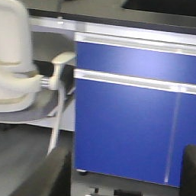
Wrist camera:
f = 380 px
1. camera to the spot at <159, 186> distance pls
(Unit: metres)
1.654
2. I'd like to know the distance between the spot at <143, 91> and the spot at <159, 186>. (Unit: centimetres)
50.4
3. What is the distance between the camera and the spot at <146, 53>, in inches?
51.6
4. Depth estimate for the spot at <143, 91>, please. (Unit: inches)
54.3
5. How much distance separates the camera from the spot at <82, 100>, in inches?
57.9
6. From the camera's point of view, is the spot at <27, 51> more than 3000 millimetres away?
Nope
